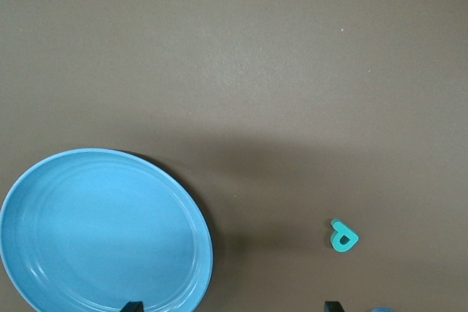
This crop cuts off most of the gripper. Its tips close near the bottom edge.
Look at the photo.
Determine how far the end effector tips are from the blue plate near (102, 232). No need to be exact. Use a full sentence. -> The blue plate near (102, 232) is located 20 cm from the end effector's fingertips.
